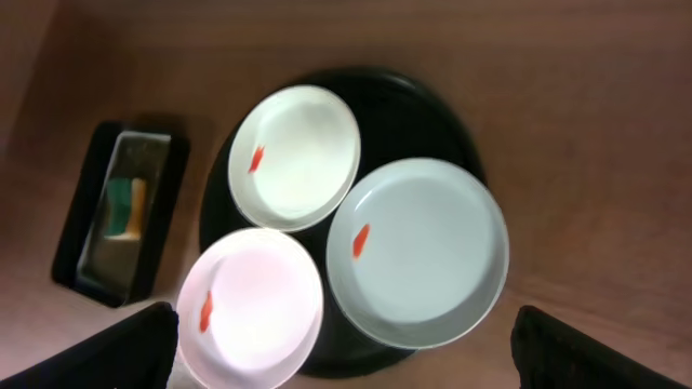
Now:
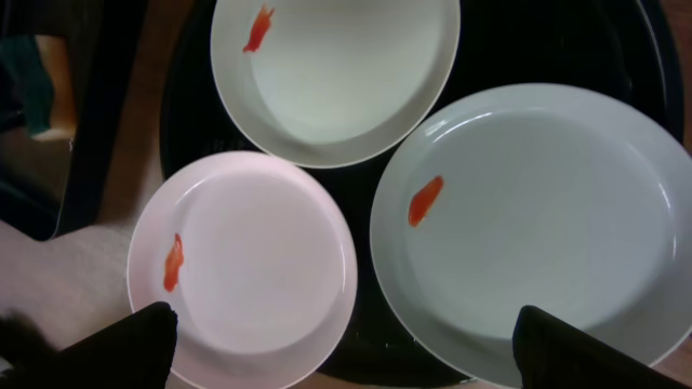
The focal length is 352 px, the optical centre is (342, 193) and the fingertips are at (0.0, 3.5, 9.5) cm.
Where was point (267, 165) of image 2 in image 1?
[264, 236]
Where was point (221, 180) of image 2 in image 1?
[236, 252]
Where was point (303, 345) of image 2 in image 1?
[293, 355]
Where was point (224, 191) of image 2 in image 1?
[238, 258]
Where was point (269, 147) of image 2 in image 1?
[264, 223]
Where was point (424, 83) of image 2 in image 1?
[349, 170]
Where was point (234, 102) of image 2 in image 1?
[243, 201]
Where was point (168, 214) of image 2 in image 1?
[202, 278]
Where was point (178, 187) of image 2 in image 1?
[209, 258]
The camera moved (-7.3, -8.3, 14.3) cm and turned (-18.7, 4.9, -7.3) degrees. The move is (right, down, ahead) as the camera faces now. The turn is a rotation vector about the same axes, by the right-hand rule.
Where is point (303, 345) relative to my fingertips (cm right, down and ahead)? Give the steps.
Same point in image 1: (293, 355)
Lens distortion: small
Without the rotation = (293, 355) rotated by (18.7, -4.9, 7.3) degrees = (255, 223)
Shift in y = 223 − 345 = -122 px
Pixels from centre = 223 − 193 = 30 px
Depth = (focal length × move down − pixels from centre × move ahead) / shift = (352 × (-8.3) − 30 × 14.3) / (-122) = (-2921.6 − 429) / (-122) = -3350.6 / (-122) = 27.5 cm
Right of the camera = (x − centre x) × depth / focal length = (303 − 342) × 27.5 / 352 = -3.0 cm
Down from the camera = (y − centre y) × depth / focal length = (345 − 193) × 27.5 / 352 = 11.9 cm
From the fingertips = (right, down, depth) − fingertips = (-3.0, 11.9, 27.5) − (0.0, 3.5, 9.5) = (-3.0, 8.4, 18.0) cm
If I closed now, would that point be between the fingertips? no
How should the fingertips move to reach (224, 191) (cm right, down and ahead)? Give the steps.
Same point in image 1: (238, 258)
Lens distortion: small
Without the rotation = (238, 258) rotated by (18.7, -4.9, 7.3) degrees = (204, 126)
Shift in y = 126 − 191 = -65 px
Pixels from centre = 126 − 193 = -67 px
Depth = (focal length × move down − pixels from centre × move ahead) / shift = (352 × (-8.3) − (-67) × 14.3) / (-65) = (-2921.6 − (-958.1)) / (-65) = -1963.5 / (-65) = 30.2 cm
Right of the camera = (x − centre x) × depth / focal length = (224 − 342) × 30.2 / 352 = -10.1 cm
Down from the camera = (y − centre y) × depth / focal length = (191 − 193) × 30.2 / 352 = -0.2 cm
From the fingertips = (right, down, depth) − fingertips = (-10.1, -0.2, 30.2) − (0.0, 3.5, 9.5) = (-10.1, -3.7, 20.7) cm
If I closed now, would that point be between the fingertips? no
